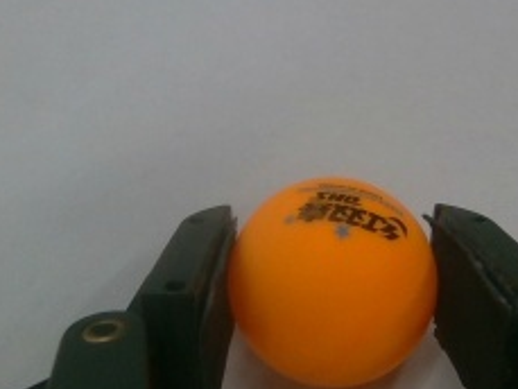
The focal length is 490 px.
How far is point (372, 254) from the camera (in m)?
0.076
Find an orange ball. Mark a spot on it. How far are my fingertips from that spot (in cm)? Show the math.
Where the fingertips would meet: at (327, 247), depth ≈ 11.4 cm
Orange ball: at (333, 277), depth ≈ 7.3 cm
Forward = object depth - fingertip depth = 7.3 - 11.4 = -4.1 cm
Right of the fingertips ≈ -0.2 cm
Down from the fingertips ≈ 0.2 cm
Straight-line distance = √(forward² + right² + down²) = √((-4.1)² + (-0.2)² + 0.2²) = 4.1 cm
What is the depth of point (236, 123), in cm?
15.1
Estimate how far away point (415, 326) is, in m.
0.080
